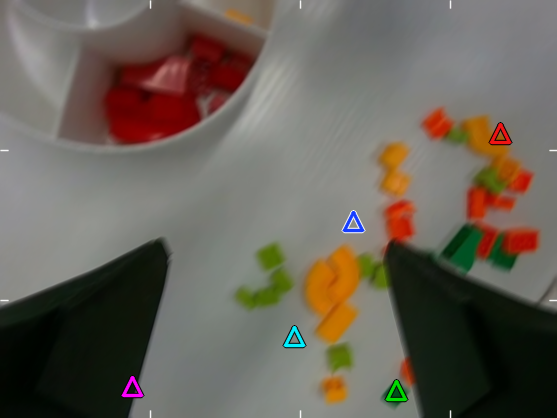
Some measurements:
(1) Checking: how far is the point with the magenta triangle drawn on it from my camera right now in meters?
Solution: 0.121 m.
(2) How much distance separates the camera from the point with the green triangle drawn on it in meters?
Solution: 0.309 m.
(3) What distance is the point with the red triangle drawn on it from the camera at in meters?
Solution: 0.283 m.
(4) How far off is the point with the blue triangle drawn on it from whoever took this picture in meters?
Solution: 0.283 m.
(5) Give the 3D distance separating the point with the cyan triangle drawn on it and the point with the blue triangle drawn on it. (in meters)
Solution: 0.099 m.
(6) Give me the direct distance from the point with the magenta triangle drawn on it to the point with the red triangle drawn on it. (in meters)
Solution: 0.292 m.
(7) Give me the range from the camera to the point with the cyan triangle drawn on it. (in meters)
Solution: 0.292 m.
